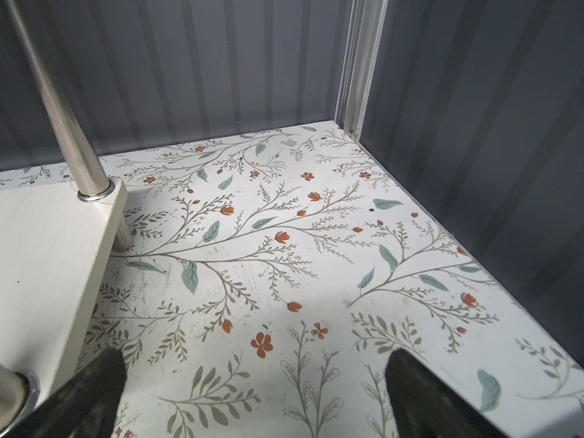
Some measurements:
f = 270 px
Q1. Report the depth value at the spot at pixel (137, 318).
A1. Approximately 210 mm.

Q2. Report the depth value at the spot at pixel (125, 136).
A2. Approximately 406 mm.

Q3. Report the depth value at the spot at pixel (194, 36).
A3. Approximately 356 mm.

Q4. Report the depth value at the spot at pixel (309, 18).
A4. Approximately 396 mm.

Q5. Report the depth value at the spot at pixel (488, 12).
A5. Approximately 269 mm.

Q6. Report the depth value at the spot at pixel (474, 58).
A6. Approximately 289 mm.

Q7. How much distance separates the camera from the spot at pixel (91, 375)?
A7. Approximately 72 mm.

